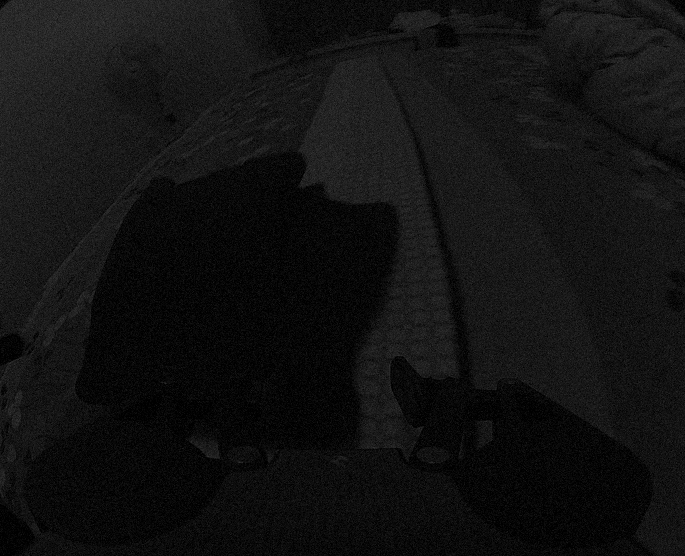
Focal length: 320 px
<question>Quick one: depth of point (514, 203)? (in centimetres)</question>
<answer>29.9 cm</answer>
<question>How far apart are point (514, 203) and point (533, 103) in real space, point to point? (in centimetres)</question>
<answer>44.2 cm</answer>
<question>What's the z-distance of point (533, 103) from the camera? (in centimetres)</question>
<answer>51.5 cm</answer>
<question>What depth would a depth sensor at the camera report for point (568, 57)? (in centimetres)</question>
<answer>40.5 cm</answer>
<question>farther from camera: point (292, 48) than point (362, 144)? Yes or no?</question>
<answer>yes</answer>
